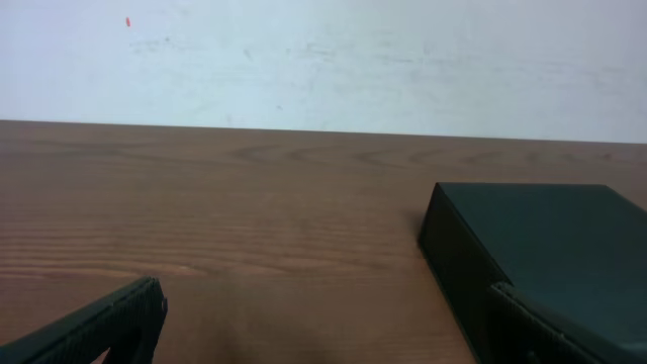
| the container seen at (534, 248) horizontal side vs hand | Right. |
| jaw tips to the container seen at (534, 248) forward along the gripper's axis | 13.6 cm. |
